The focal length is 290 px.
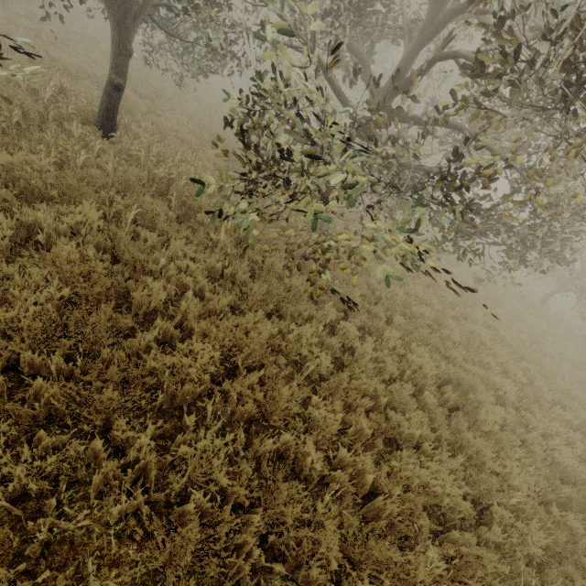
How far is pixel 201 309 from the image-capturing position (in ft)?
14.1

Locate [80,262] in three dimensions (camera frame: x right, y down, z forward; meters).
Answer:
(-2.83, -0.41, 3.90)

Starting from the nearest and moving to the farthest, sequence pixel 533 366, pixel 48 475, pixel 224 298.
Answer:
pixel 48 475, pixel 224 298, pixel 533 366

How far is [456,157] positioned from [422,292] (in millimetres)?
5656

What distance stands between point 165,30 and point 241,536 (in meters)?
10.4

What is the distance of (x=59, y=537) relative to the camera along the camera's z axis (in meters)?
2.21

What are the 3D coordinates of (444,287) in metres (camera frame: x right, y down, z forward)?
(5.19, -0.20, 10.04)

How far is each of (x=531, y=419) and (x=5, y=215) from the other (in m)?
10.2

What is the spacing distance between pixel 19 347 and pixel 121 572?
2.17 m

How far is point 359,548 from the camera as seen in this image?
8.98 feet

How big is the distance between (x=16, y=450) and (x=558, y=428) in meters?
8.76

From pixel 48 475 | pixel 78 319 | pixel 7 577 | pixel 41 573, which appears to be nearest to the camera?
pixel 7 577

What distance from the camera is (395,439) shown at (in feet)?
14.8

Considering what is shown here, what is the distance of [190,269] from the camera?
4.93 meters

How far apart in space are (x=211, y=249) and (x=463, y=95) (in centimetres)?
457

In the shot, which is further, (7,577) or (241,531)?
(241,531)

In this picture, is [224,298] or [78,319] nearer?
[78,319]

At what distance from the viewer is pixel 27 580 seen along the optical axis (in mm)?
1999

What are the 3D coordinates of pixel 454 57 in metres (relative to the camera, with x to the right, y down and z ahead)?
(2.69, -3.92, 4.87)

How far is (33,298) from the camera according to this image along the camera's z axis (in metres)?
2.92

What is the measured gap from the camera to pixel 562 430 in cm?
668

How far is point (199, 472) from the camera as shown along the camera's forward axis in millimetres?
2791

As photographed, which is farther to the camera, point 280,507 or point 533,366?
point 533,366
